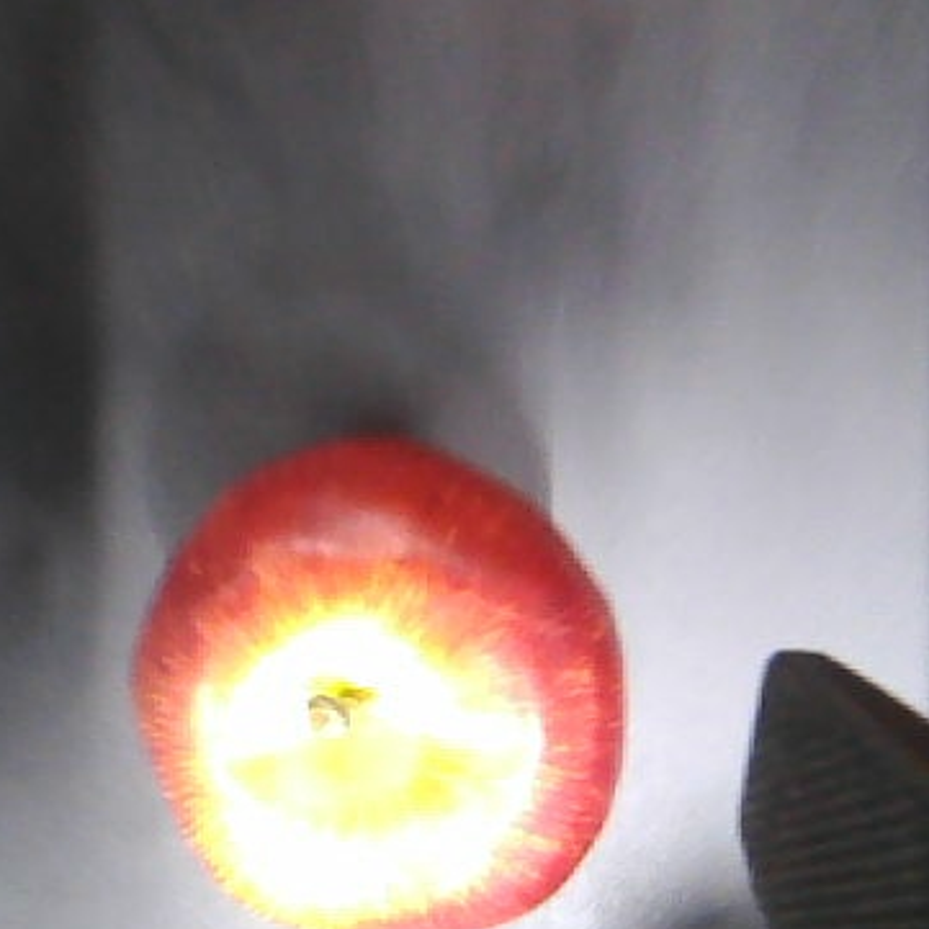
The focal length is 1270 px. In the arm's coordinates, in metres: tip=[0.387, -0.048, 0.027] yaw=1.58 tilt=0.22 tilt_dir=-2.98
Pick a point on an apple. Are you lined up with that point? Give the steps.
Apple: at (374, 683)
Going straight down, the gripper lands at: (338, 608)
Gap right in the image ~ 0.005 m
Gap up in the image ~ -0.010 m
Image right, in the arm's axes = (cos(yaw), sin(yaw)) = (cos(1.58), sin(1.58)) = (-0.009, 1.000)
Image up, in the arm's axes = (-sin(yaw), cos(yaw)) = (-1.000, -0.009)
Move = gap right * image right + gap up * image up = 0.005 * (-0.009, 1.000) + (-0.010) * (-1.000, -0.009) = (0.010, 0.005) m
New position = tip + move = (0.387, -0.048) + (0.010, 0.005) = (0.397, -0.043) m
Distance to move = sqrt(0.010**2 + 0.005**2) = 0.011 m
Lined up (within 0.02 m)? 0.011 < 0.02, so yes
